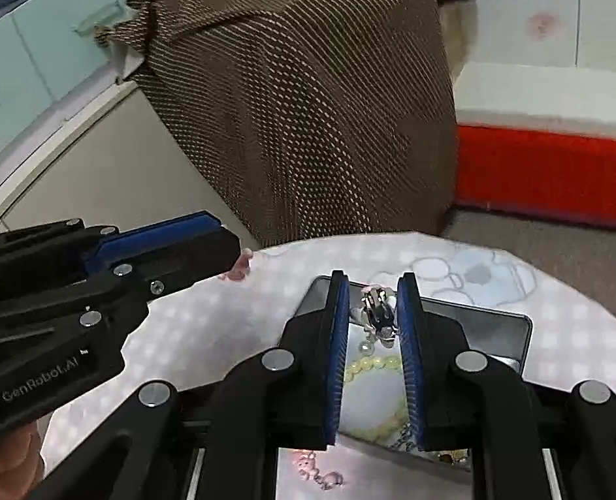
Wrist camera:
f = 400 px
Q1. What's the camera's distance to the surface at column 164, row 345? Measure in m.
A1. Somewhere near 0.367 m.

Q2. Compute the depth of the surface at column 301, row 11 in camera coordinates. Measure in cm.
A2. Looks like 53.7 cm.

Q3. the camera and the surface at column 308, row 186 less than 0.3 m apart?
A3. no

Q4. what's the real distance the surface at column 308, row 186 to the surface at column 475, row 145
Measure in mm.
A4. 537 mm or so.

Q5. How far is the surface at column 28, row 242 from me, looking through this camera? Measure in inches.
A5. Roughly 5.6 in from the viewpoint.

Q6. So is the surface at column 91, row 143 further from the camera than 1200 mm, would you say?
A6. no

